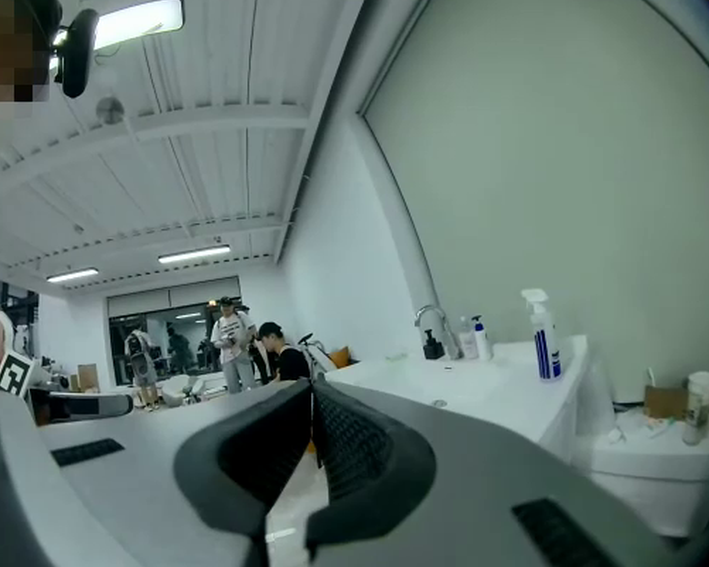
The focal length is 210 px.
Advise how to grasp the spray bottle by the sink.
Grip its body upright, avoiding the trigger.
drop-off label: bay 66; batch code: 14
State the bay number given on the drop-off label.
The drop-off label gives bay 66.
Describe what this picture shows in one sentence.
A gripper's dark jaws are in the foreground of a bright white room, with a sink and bottles on the right and several people in the background.
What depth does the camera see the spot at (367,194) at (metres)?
Roughly 1.39 m
